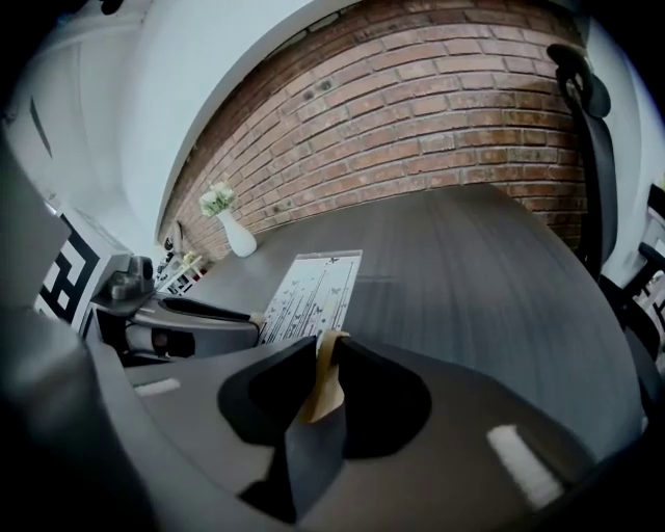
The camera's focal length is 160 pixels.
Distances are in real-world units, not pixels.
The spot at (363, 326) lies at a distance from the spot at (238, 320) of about 138 mm.
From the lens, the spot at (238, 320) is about 134 mm away.
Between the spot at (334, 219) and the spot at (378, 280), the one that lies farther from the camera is the spot at (334, 219).
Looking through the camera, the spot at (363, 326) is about 182 mm away.
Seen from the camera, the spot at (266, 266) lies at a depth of 434 mm.
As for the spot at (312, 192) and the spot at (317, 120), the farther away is the spot at (312, 192).
